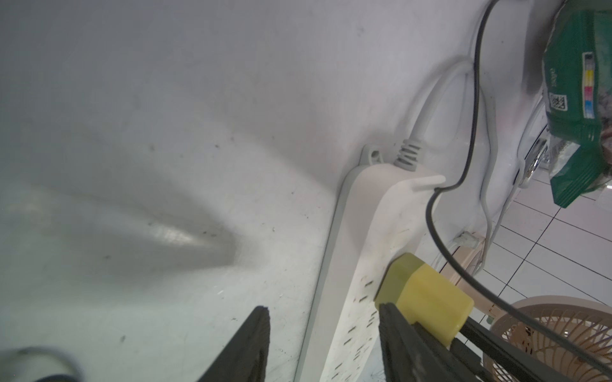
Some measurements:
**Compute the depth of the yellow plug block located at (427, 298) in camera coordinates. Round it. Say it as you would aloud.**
Fourteen centimetres

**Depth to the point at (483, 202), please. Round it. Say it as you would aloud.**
Thirty-seven centimetres

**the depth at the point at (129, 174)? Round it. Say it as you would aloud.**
Six centimetres

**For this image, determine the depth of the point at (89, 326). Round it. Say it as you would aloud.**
Seven centimetres

